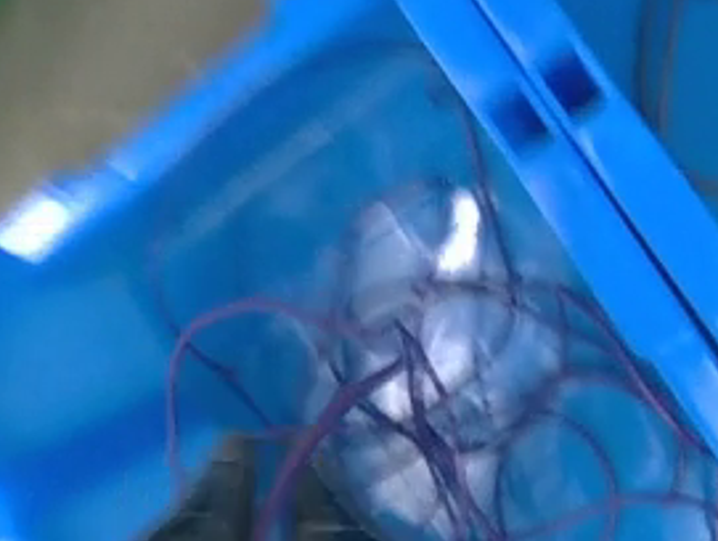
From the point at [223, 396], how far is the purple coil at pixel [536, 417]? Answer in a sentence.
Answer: The point at [223, 396] and the purple coil at pixel [536, 417] are 3.7 in apart.
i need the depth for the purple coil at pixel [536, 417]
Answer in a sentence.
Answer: The purple coil at pixel [536, 417] lies at roughly 11.6 in from the camera.
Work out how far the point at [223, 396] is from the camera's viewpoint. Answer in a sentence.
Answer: The z-distance from the camera to the point at [223, 396] is 12.6 in.
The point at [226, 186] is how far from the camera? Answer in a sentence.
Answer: The camera is separated from the point at [226, 186] by 12.2 in.
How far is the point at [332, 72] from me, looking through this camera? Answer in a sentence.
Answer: Along the camera's viewing axis, the point at [332, 72] is 10.9 in out.
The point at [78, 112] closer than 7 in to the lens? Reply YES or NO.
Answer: NO
